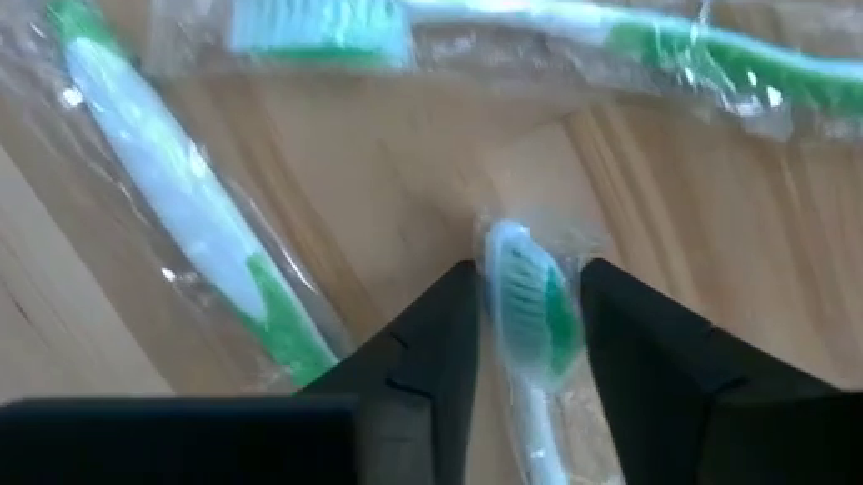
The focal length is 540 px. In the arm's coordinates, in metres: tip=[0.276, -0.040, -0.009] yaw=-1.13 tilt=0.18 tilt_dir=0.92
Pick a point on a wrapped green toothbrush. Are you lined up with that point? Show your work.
Wrapped green toothbrush: pixel (520, 302)
Where the gripper would land: (539, 275)
Gap right in the image ≈ -0.004 m
Gap up in the image ≈ -0.003 m
Image right, in the arm's axes = (cos(yaw), sin(yaw)) = (cos(-1.13), sin(-1.13)) = (0.427, -0.904)
Image up, in the arm's axes = (-sin(yaw), cos(yaw)) = (0.904, 0.427)
Move = gap right × image right + gap up × image up = -0.004 × (0.427, -0.904) + (-0.003) × (0.904, 0.427) = (-0.004, 0.002) m
Goal = tip + move = (0.276, -0.040) + (-0.004, 0.002) = (0.272, -0.038) m
Distance to move = √((-0.004)² + 0.002²) = 0.004 m
Lined up (within 0.02 m)? 0.004 < 0.02, so yes
